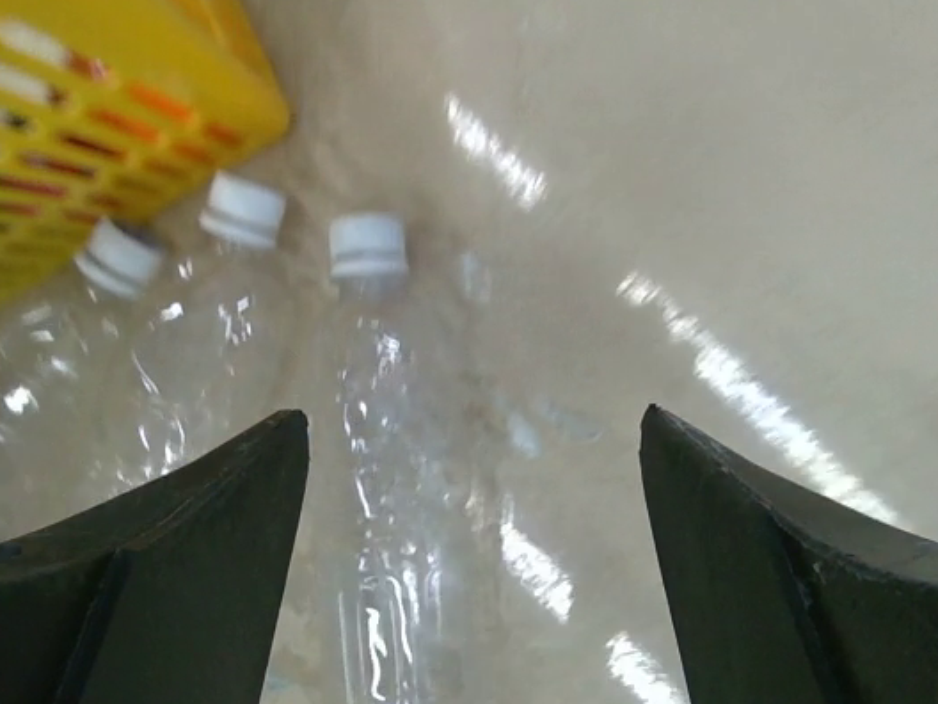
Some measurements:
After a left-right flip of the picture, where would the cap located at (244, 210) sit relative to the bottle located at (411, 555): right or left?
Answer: right
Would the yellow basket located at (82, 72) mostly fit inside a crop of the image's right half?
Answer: no
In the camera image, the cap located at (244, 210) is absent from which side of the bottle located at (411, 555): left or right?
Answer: right
